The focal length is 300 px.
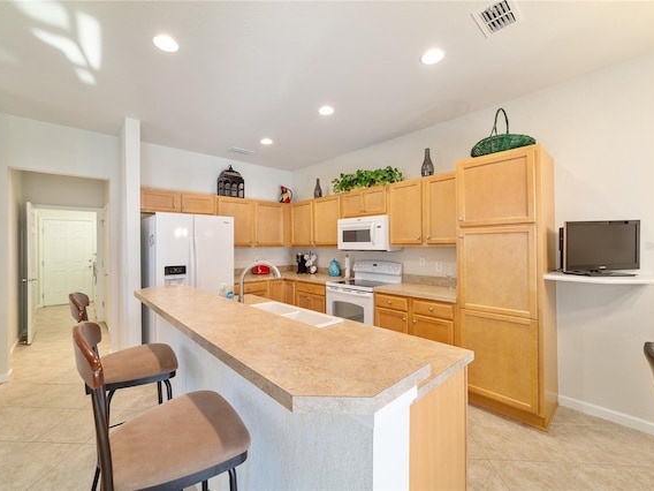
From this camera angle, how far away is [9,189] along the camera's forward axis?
314cm

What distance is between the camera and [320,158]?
15.4 ft

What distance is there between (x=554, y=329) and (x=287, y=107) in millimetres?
3145

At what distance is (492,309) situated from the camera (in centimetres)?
247

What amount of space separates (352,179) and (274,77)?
70.4 inches

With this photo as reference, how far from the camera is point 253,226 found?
4.62 metres

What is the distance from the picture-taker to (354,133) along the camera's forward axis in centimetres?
363

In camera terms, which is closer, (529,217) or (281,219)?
(529,217)

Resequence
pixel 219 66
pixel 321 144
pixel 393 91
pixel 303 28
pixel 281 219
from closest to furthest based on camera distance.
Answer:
pixel 303 28, pixel 219 66, pixel 393 91, pixel 321 144, pixel 281 219

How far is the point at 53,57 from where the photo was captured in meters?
2.06

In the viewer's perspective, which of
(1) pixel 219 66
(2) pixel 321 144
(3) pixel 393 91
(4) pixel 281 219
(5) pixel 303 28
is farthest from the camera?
(4) pixel 281 219

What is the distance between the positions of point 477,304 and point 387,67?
6.73 ft

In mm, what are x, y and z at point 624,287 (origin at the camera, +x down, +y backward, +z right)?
(320, -2345, 2276)

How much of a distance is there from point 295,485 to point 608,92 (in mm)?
3395

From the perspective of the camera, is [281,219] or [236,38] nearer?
[236,38]

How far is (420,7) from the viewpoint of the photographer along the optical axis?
1717 millimetres

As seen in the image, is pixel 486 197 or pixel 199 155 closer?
pixel 486 197

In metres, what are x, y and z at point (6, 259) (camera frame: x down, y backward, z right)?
(0.15, -3.02, -3.41)

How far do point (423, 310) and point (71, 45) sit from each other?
3.45m

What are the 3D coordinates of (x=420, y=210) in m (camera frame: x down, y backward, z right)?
(-0.39, -3.25, 1.01)

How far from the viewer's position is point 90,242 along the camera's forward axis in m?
6.99

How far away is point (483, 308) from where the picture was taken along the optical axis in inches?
99.1

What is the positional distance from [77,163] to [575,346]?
17.7ft
